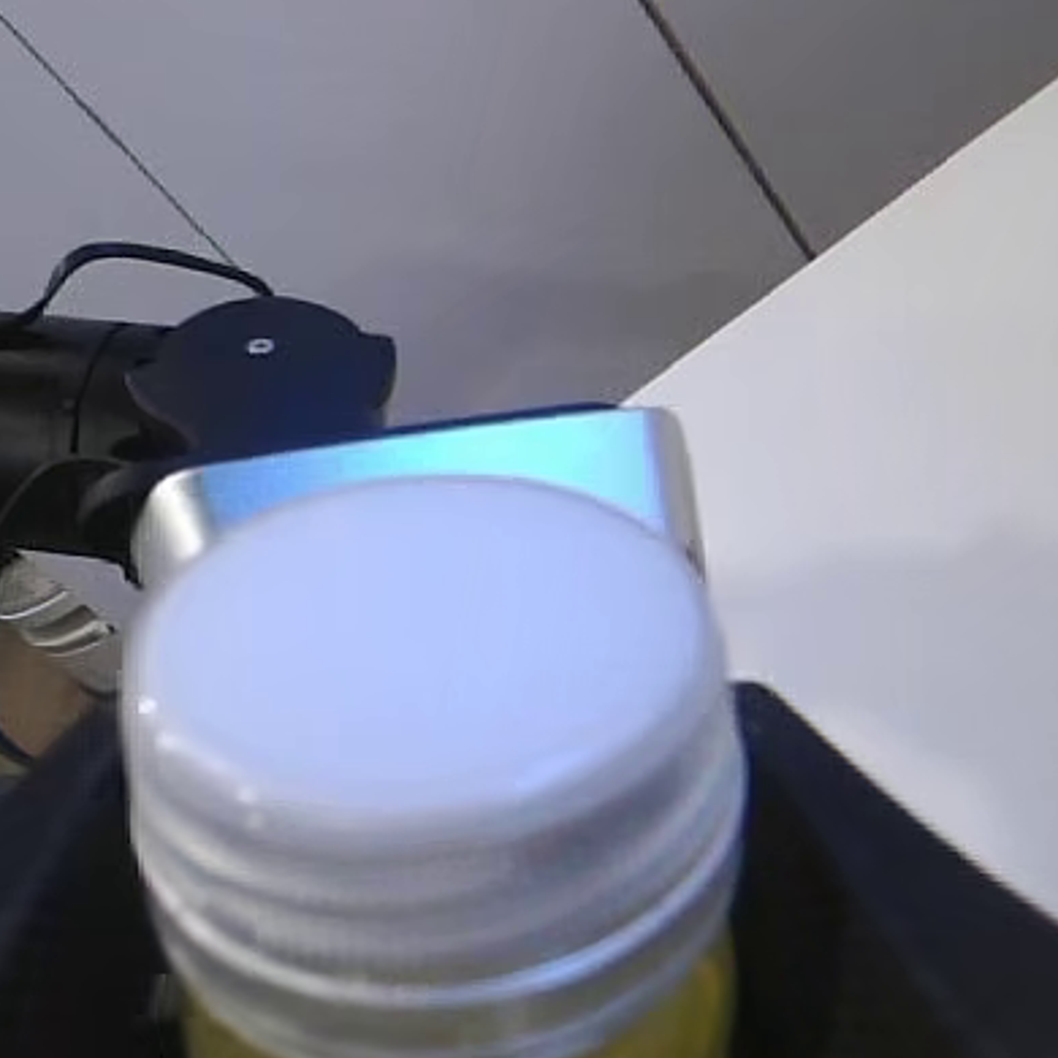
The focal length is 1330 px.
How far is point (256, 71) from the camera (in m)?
1.083
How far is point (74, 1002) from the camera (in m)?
0.094
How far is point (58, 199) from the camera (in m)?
1.132
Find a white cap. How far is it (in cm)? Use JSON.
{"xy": [435, 760], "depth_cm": 7.9}
